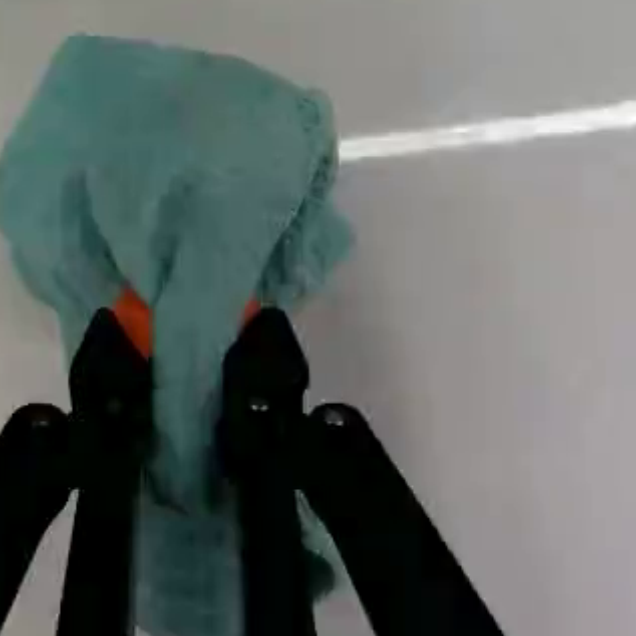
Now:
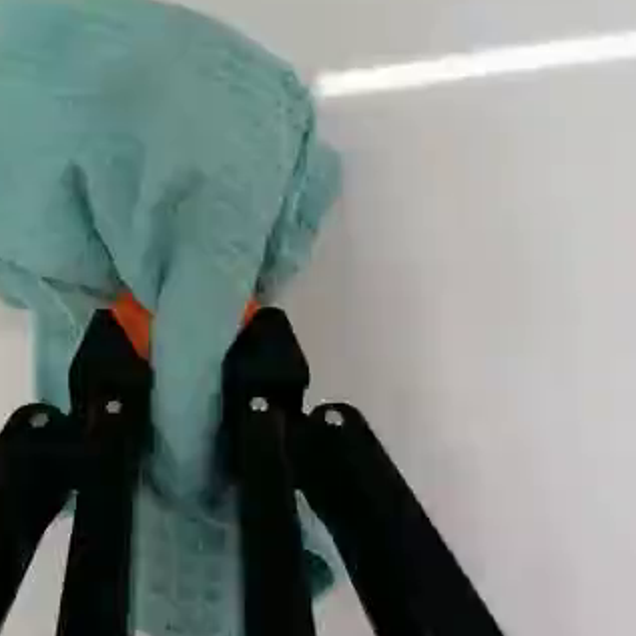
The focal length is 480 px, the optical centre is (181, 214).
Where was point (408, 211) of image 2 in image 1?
[422, 269]
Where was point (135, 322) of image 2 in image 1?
moved
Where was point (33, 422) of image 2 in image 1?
on the gripper
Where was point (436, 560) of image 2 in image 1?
on the gripper
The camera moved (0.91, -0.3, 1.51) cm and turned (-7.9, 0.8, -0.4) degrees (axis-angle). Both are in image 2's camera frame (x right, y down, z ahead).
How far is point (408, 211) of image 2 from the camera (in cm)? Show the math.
Match in image 1: (422, 269)
Lens distortion: small
With the camera's turn undone = (422, 269) rotated by (7.9, -0.8, 0.4) degrees = (412, 204)
Shift in y = 204 - 211 = -7 px, too small to triangulate
Depth ~ 20.7 cm
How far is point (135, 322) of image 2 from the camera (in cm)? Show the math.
Match in image 1: it moved, so can't triangulate
Depth ~ 13.3 cm
